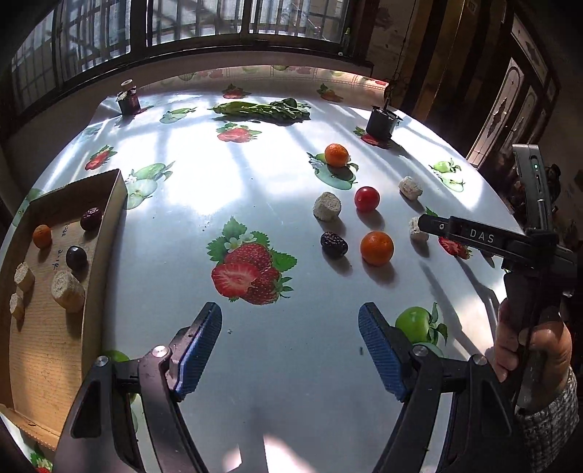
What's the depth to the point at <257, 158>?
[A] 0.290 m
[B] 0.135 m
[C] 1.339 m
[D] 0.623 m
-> A
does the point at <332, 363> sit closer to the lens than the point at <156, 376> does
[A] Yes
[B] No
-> B
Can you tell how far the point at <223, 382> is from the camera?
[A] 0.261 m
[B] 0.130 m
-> B
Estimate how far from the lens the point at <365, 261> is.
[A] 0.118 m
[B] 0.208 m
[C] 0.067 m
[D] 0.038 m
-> B
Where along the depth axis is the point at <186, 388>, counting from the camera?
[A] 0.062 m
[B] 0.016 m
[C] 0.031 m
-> A
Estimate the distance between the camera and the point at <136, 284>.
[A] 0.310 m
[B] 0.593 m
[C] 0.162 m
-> C
